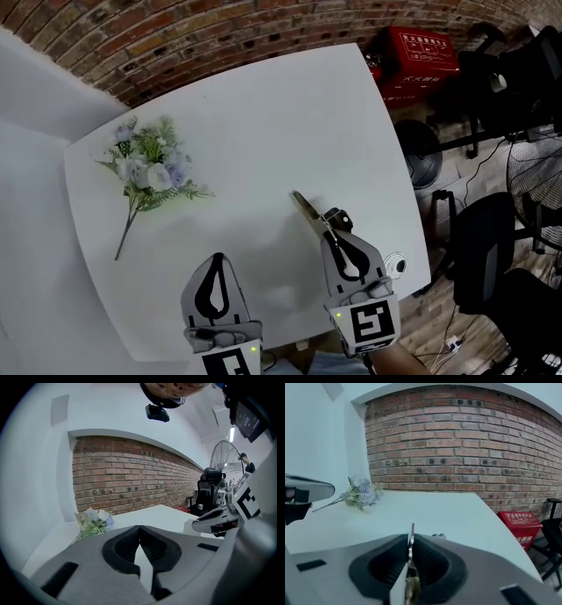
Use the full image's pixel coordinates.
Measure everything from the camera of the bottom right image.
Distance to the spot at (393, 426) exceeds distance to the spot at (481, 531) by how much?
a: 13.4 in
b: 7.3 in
a

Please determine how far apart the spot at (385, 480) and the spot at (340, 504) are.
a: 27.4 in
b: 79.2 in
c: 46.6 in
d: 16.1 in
d

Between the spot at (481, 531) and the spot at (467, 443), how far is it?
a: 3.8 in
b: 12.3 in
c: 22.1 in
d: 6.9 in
c

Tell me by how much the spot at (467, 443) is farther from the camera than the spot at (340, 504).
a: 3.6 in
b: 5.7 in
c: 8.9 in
c

